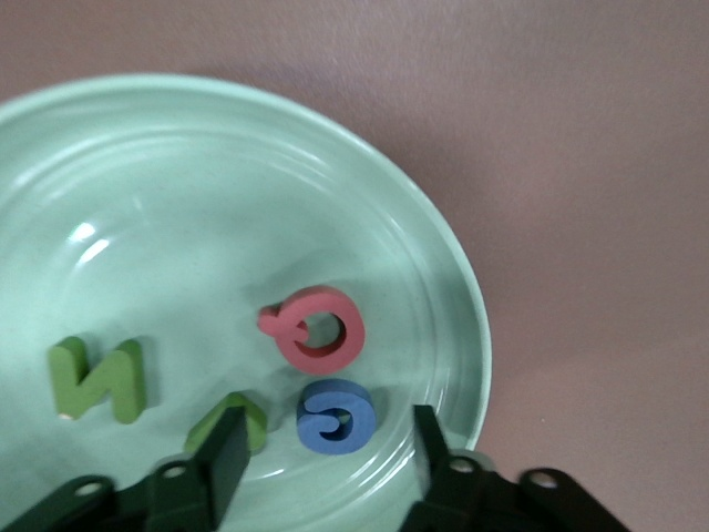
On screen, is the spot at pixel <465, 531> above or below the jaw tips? Below
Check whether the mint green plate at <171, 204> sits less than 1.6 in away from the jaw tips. No
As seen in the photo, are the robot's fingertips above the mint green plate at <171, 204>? No
